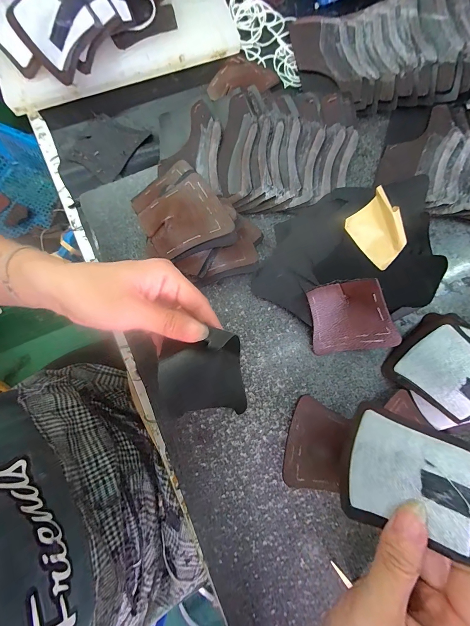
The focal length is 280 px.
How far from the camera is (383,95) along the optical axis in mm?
331

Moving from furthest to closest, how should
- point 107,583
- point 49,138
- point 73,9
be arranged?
1. point 49,138
2. point 73,9
3. point 107,583

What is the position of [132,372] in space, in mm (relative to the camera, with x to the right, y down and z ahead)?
(-114, 66, 319)

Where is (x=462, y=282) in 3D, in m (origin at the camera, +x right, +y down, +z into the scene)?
(0.250, -0.033, 0.303)

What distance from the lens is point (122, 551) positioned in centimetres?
28.2

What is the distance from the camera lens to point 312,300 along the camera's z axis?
0.871ft

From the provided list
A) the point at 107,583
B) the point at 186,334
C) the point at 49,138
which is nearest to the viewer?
the point at 186,334

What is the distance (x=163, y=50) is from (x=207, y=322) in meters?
0.361

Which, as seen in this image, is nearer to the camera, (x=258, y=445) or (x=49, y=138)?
(x=258, y=445)

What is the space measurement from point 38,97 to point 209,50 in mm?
218

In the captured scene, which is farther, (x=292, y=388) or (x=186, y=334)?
(x=292, y=388)

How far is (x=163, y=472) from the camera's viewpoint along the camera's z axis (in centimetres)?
34.9

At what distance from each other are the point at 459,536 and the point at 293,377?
0.160 metres

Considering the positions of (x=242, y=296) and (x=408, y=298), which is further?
(x=242, y=296)

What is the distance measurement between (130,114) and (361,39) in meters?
0.315

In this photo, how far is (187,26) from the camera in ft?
1.137

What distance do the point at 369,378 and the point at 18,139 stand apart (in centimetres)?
115.4

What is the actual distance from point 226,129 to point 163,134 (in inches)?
3.10

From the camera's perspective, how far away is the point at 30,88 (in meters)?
0.332

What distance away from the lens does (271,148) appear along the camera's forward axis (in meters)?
0.316

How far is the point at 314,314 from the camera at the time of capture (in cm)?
27.4

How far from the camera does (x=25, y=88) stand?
1.092 ft

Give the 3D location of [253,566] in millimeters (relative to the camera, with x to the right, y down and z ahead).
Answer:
(17, 235, 267)
